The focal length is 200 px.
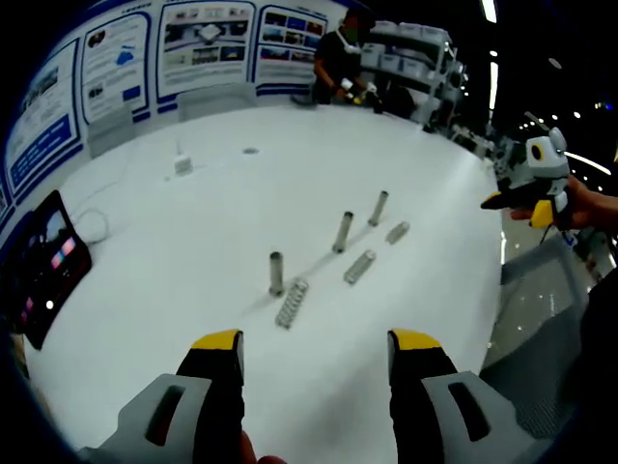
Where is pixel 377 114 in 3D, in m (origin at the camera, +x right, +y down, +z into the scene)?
(0.468, -0.886, 1.242)

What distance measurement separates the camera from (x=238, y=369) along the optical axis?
7.6cm

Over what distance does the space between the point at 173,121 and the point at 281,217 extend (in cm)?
199.0

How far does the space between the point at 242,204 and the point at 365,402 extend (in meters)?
0.303

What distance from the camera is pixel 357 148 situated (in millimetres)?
559

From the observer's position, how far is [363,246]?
271mm

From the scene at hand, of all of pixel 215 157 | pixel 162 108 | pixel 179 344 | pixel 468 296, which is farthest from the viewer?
pixel 162 108

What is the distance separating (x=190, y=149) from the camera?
0.450m

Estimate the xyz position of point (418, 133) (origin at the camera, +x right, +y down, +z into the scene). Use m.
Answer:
(0.651, -0.632, 1.020)

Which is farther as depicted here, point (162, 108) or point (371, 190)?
point (162, 108)

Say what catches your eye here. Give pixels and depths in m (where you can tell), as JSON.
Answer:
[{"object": "wall posters", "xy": [208, 40]}, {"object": "table", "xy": [194, 222], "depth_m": 0.262}]

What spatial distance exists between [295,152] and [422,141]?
0.780 meters

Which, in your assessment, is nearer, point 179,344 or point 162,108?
point 179,344

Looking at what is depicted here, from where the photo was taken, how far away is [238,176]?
1.188 ft

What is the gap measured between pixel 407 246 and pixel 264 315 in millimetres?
220

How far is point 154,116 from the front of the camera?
1205mm

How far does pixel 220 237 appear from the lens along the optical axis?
0.820 ft

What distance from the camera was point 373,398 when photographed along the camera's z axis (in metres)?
0.136
